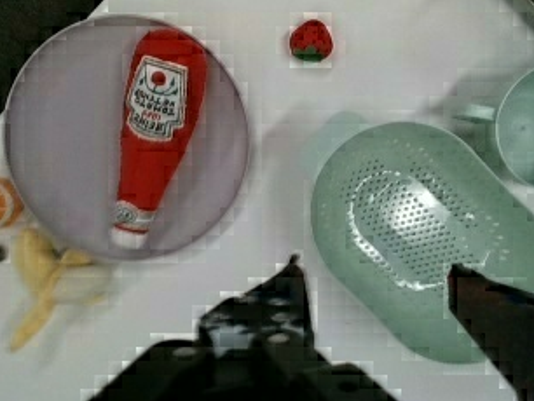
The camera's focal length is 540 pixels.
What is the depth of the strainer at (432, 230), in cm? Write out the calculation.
Physical size ~ 17.4 cm
Endpoints: (362, 300), (491, 172)
Size in the image = sqrt((491 - 362)**2 + (300 - 172)**2) = 182 px
Distance = focal length * physical size / size in the image = 540 * 17.4 / 182 = 51.6 cm
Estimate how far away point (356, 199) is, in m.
0.537
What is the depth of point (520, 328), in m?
0.137
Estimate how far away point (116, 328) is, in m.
0.572
